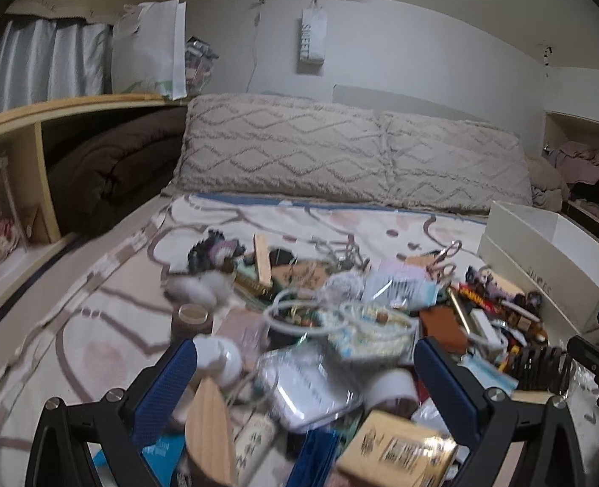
The depth of the spot at (242, 255) is 39.1cm.
The distance between the lens and the spot at (450, 286) is 30.1cm.
Along the camera's viewing axis, the spot at (263, 251) is 37.0cm out.
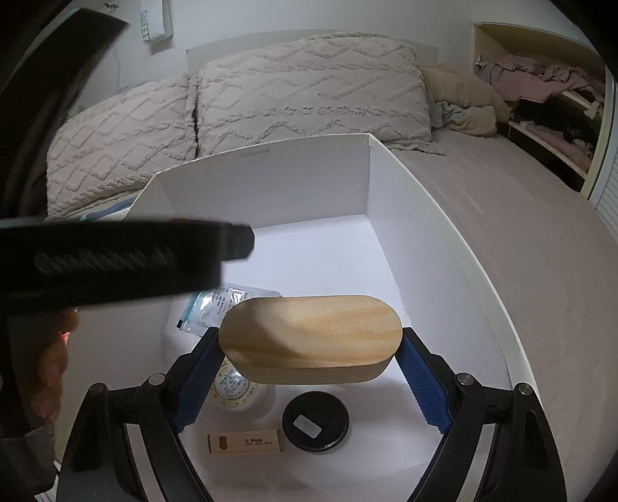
The depth of the spot at (268, 96) is 48.7cm.
The distance between the lens and the spot at (421, 310) is 18.3cm.
Along the camera's viewing axis, the spot at (498, 334) is 8.7cm out.
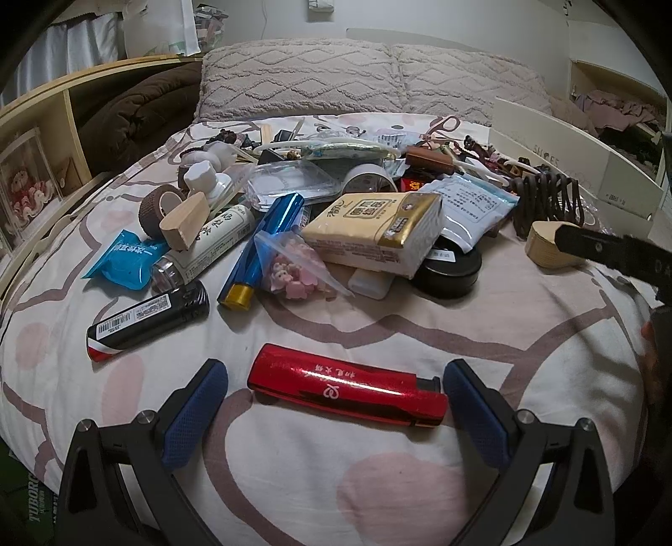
The depth of the spot at (410, 501) is 6.8cm.
The distance between the lens and the spot at (504, 386) is 9.5cm.
Along the camera's viewing axis, the spot at (243, 116) is 58.3cm out.
